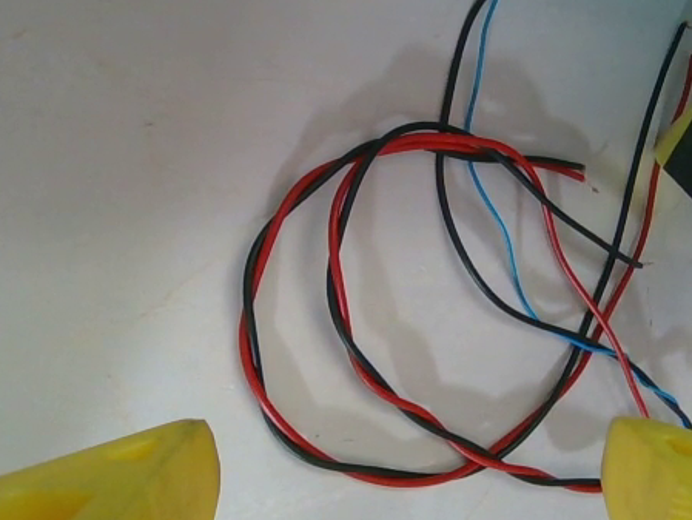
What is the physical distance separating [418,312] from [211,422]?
8.5 centimetres

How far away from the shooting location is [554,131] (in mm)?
265

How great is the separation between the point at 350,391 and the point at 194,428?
141 mm

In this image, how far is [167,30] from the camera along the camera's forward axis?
0.641 ft

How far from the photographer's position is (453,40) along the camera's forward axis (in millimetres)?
240

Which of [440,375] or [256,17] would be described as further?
[440,375]

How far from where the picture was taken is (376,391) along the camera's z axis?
22.6 centimetres

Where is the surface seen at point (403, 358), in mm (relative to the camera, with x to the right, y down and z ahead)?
(22, 38, 237)

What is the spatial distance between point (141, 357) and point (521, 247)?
0.16 meters

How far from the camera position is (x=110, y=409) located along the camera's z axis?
0.20m

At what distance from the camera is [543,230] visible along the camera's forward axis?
0.26 m

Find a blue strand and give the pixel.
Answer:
(484, 187)

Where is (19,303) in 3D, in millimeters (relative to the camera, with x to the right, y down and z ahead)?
(-94, 12, 183)

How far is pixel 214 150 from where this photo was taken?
203mm

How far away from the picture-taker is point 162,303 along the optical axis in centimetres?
19.9

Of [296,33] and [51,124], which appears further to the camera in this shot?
[296,33]

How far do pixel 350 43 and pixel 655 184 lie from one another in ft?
0.57

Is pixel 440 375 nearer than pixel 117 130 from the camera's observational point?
No
